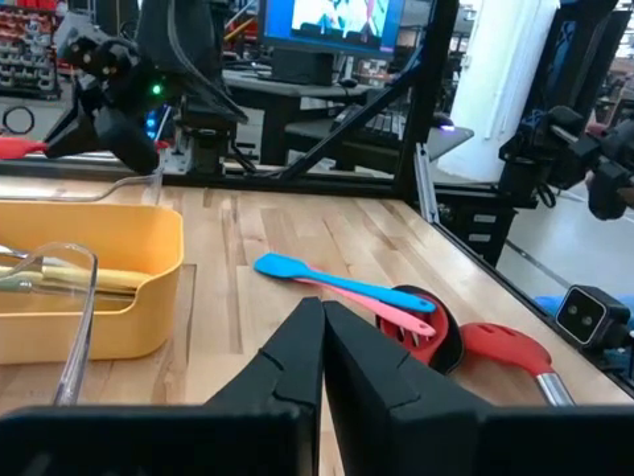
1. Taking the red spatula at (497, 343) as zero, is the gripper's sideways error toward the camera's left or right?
Left.
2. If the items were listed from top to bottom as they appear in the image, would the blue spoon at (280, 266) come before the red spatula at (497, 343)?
Yes.
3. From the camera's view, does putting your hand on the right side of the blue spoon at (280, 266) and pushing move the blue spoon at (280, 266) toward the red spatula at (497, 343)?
No.
